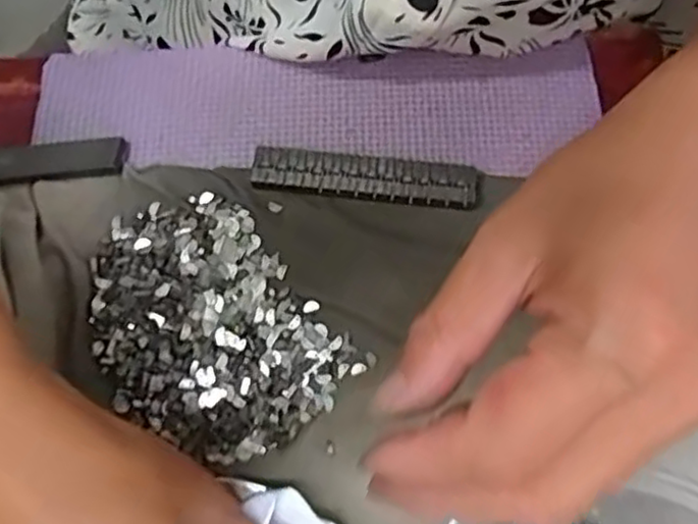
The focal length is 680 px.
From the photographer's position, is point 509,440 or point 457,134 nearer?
point 509,440

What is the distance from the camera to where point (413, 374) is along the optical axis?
180mm

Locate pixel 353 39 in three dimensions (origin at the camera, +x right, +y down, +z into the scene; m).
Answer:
(0.002, -0.092, 0.269)

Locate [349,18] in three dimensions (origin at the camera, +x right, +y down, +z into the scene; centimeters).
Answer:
(0.0, -9.7, 25.8)

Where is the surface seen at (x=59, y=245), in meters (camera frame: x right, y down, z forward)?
(-0.121, -0.008, 0.290)

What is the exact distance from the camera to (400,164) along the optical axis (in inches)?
11.75

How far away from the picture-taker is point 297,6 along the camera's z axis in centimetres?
29.7

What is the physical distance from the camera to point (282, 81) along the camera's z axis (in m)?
0.322

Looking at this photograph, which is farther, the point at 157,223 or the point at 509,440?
the point at 157,223

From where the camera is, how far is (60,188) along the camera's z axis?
300 millimetres

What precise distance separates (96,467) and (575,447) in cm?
12.2

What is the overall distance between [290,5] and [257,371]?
16.2 centimetres

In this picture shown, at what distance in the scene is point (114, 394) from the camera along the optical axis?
28.1 centimetres

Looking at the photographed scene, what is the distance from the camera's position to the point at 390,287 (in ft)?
0.958

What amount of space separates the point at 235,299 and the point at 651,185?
0.178 m

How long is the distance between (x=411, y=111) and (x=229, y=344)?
0.135 meters

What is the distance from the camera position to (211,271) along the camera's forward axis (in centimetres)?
29.2

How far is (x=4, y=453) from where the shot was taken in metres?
0.180

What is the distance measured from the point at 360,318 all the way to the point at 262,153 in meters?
0.085

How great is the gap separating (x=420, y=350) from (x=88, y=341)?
163 mm

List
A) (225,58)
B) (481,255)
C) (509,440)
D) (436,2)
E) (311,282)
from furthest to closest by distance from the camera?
(225,58) > (311,282) > (436,2) > (481,255) > (509,440)

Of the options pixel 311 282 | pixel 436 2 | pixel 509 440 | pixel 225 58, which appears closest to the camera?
pixel 509 440

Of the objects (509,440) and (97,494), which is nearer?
(509,440)
